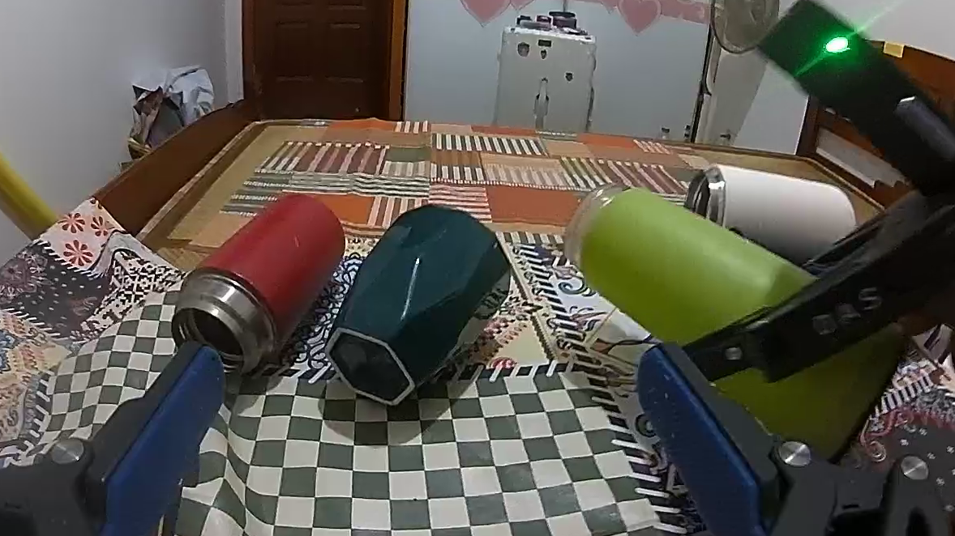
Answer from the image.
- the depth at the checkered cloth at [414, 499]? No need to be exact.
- Roughly 17 centimeters from the viewpoint.
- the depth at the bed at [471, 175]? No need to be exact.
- Roughly 105 centimeters from the viewpoint.
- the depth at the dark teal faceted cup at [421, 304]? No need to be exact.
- Roughly 21 centimeters from the viewpoint.
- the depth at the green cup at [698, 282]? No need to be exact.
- Roughly 19 centimeters from the viewpoint.
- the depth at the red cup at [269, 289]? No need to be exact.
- Roughly 22 centimeters from the viewpoint.
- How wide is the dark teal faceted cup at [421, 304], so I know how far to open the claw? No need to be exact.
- I'd put it at 6 centimeters.
